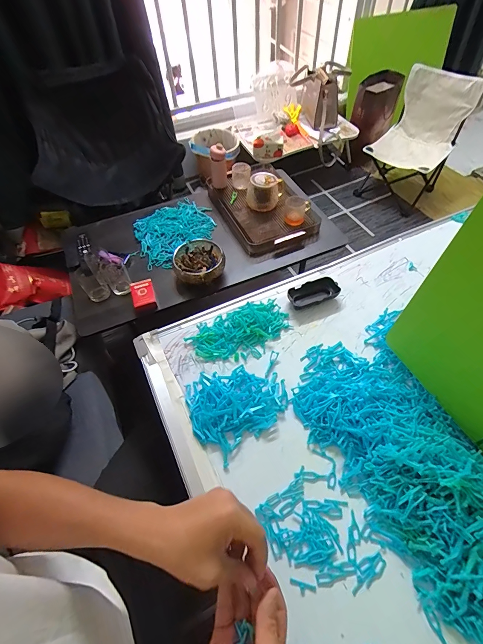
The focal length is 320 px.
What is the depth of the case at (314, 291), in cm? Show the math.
Edges: (289, 300), (338, 284)
True size ≈ 10.8 cm
Size in pixels = √((338 - 289)² + (300 - 284)²) = 52 px
Depth = focal length · true size / size in pixels = 320 · 10.8 / 52 = 66.5 cm
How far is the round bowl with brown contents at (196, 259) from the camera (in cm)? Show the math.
Edges: (172, 262), (225, 262)
True size ≈ 14.6 cm
Size in pixels = 225 - 172 = 53 px
Depth = focal length · true size / size in pixels = 320 · 14.6 / 53 = 88.2 cm
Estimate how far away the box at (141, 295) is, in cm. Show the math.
Edges: (139, 281), (145, 306)
True size ≈ 7.0 cm
Size in pixels = √((145 - 139)² + (306 - 281)²) = 26 px
Depth = focal length · true size / size in pixels = 320 · 7.0 / 26 = 86.2 cm
